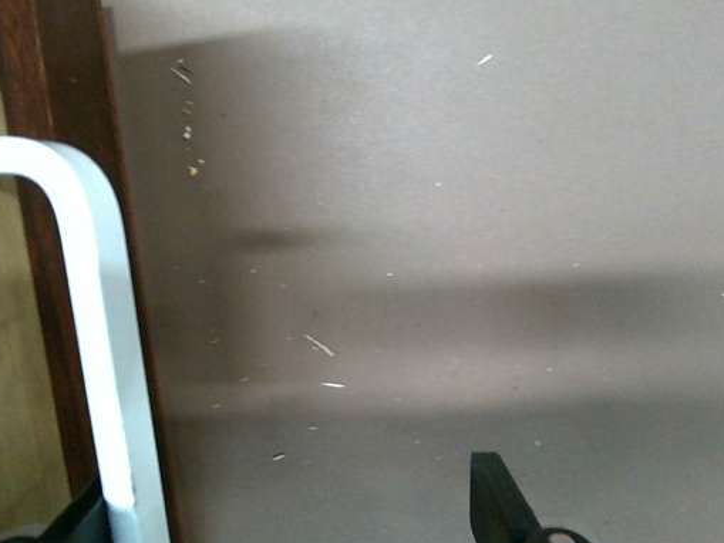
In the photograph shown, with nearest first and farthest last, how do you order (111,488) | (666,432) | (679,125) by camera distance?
(111,488), (679,125), (666,432)

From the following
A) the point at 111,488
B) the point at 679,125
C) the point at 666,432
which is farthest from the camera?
the point at 666,432

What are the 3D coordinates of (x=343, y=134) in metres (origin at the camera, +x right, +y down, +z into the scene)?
(-0.008, -0.062, 0.250)

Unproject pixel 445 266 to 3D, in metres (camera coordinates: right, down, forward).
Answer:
(0.038, -0.002, 0.254)

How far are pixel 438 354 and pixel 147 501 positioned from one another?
0.513 ft

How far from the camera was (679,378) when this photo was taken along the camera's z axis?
248mm

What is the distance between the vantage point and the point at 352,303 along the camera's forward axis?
0.864 feet

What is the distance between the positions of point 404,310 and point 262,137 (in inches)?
4.13

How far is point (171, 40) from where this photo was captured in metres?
0.25

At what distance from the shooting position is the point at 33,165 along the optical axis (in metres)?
0.12

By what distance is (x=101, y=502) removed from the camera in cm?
12.3

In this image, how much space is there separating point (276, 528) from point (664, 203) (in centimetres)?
24.6

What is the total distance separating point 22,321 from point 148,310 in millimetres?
138

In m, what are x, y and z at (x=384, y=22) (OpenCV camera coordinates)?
(0.010, -0.109, 0.239)

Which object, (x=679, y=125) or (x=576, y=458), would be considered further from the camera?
(x=576, y=458)

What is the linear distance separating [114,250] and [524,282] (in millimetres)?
180

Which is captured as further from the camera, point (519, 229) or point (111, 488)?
point (519, 229)

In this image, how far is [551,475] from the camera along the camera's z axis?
0.867 feet

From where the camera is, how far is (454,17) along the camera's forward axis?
23.5cm

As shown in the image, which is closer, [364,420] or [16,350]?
[16,350]

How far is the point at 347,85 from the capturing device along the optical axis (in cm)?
24.6

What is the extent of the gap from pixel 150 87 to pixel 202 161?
1.71 inches

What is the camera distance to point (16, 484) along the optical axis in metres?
0.14
